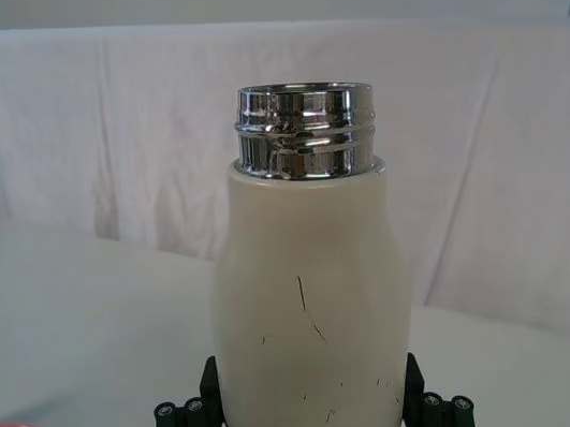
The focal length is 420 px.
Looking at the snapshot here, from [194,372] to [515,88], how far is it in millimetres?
418

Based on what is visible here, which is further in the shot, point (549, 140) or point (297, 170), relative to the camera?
point (549, 140)

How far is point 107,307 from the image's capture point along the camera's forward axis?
470 millimetres

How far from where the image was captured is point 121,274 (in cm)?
54.7

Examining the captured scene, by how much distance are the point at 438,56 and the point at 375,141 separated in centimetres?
11.1

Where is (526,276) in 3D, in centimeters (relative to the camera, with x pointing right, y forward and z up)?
(27.6, 47.1, -7.2)

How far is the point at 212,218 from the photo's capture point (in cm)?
63.3

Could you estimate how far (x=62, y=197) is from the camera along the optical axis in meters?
0.746

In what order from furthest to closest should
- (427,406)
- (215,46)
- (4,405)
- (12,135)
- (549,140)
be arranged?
(12,135) → (215,46) → (549,140) → (4,405) → (427,406)

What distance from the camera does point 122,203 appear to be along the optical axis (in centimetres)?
69.5

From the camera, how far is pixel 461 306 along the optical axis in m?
0.508

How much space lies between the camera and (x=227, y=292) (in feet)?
0.436

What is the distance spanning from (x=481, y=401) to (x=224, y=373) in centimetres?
28.6

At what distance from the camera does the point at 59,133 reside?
2.314 ft

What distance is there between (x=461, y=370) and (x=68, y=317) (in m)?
0.401

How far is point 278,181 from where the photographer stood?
0.380 ft

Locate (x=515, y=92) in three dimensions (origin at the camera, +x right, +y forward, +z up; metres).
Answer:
(0.235, 0.428, 0.123)

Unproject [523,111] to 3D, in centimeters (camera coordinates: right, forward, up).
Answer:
(24.4, 43.0, 10.5)

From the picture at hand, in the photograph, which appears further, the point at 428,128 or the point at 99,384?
the point at 428,128

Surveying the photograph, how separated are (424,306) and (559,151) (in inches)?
9.11

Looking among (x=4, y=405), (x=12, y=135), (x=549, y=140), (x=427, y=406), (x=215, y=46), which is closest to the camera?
(x=427, y=406)

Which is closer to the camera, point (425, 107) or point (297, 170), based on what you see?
point (297, 170)

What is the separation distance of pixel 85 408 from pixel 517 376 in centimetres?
36.8
